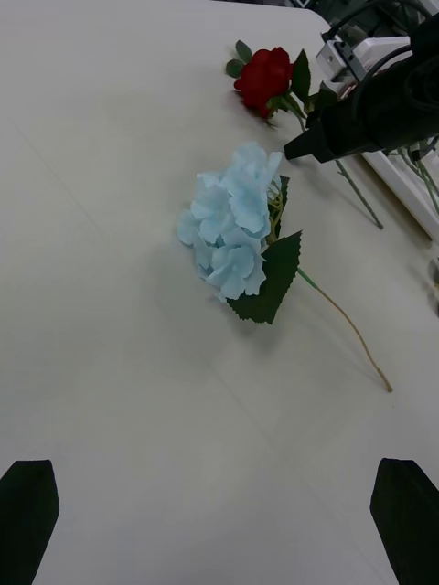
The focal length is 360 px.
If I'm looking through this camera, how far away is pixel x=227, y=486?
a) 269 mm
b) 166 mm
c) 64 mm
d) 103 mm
a
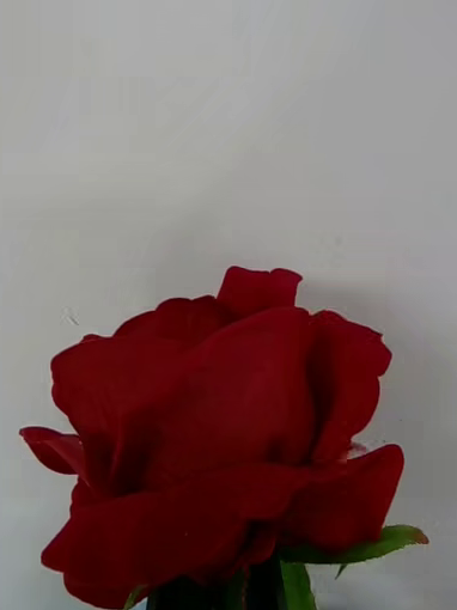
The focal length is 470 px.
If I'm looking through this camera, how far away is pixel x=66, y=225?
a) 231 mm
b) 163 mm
b
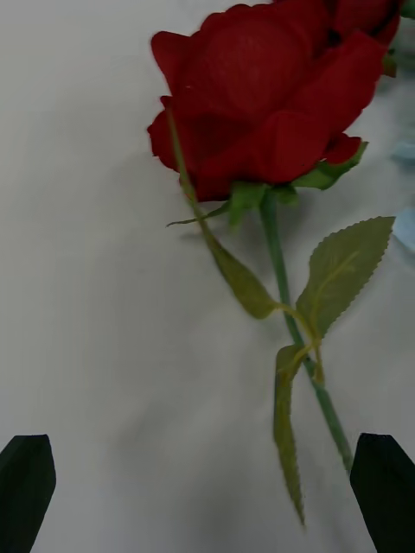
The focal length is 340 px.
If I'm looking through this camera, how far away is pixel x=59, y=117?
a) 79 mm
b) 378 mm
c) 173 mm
c
